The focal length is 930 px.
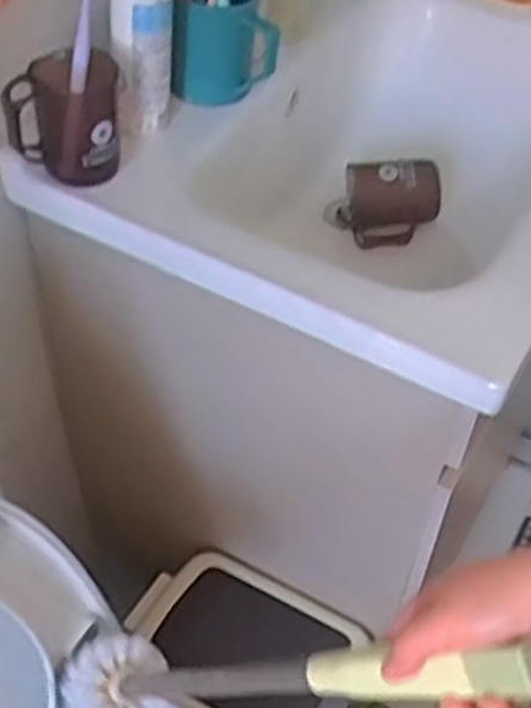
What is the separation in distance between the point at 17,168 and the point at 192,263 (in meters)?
0.183

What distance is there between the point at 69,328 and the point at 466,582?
63.6cm

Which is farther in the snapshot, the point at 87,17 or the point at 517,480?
the point at 517,480

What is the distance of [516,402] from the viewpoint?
63.96 inches

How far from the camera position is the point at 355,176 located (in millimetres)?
1025

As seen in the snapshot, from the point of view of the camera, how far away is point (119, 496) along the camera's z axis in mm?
1160

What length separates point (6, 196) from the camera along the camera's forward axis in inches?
34.00

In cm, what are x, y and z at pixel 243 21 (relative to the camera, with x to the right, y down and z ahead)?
(-1.9, -30.1, 87.0)

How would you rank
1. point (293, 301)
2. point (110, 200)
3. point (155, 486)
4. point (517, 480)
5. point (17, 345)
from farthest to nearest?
point (517, 480), point (155, 486), point (17, 345), point (110, 200), point (293, 301)

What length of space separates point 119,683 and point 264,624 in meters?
0.392

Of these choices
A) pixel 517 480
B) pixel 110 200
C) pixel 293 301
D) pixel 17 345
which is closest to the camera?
pixel 293 301

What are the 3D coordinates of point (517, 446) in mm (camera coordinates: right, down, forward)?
(457, 168, 1651)

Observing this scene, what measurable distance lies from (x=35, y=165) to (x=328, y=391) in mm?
314

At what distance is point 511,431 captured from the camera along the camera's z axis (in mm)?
1650

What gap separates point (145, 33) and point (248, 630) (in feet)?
2.228

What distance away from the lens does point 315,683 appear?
53.3 cm

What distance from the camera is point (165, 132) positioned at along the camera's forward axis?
34.72 inches

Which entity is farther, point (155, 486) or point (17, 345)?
point (155, 486)

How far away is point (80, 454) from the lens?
1128 millimetres

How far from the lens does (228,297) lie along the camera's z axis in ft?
2.556

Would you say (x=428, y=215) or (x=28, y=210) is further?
(x=428, y=215)

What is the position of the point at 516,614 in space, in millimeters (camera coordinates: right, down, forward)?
(120, 124, 429)

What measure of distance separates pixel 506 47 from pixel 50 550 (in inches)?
30.06
